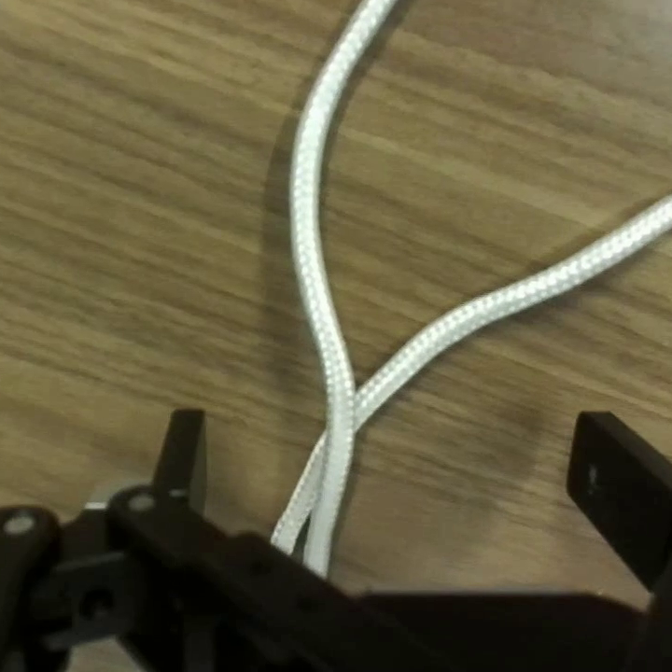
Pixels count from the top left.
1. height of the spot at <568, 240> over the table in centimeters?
0 cm
